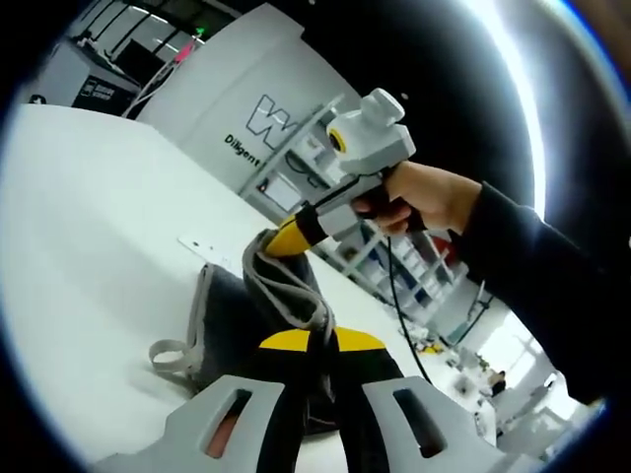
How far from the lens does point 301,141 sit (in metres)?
2.003

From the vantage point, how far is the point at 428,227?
0.222m

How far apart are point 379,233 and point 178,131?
2.726 meters

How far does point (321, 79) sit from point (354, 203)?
2.834m

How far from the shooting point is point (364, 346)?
0.278 feet

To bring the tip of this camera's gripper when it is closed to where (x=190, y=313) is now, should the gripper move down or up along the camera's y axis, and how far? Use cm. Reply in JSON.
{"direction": "down", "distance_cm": 3.0}

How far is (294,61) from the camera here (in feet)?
6.475

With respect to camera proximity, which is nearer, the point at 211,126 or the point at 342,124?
the point at 342,124

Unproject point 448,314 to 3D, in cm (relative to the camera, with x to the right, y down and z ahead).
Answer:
(342.8, 210.2, 450.2)

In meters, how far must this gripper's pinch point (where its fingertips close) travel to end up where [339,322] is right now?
0.392

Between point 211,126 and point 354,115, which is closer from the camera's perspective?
point 354,115

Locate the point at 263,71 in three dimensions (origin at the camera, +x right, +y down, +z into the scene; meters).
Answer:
(-0.675, -2.007, 1.911)

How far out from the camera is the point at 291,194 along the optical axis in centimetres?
229.6

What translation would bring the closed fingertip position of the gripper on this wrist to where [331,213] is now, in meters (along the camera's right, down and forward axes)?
(0.015, -0.072, 0.075)

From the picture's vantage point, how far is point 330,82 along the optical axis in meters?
2.241

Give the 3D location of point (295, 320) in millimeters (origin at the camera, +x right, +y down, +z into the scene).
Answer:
(-17, 61, 141)

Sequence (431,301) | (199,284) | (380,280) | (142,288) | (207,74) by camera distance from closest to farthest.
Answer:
(142,288) < (199,284) < (207,74) < (380,280) < (431,301)

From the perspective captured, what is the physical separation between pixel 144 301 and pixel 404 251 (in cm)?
310.9

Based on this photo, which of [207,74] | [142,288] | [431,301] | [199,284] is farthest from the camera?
[431,301]

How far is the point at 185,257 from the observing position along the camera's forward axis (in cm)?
24.3

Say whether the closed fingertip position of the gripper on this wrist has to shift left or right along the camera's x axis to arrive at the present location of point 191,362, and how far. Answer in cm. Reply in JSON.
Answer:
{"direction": "left", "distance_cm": 8.2}

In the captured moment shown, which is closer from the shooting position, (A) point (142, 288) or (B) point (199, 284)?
(A) point (142, 288)

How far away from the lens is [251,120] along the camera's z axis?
214.0cm

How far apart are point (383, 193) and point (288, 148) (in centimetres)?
185.0

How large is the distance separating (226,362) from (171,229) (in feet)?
0.746

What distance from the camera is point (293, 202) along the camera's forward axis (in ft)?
7.692

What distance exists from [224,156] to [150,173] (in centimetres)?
217.5
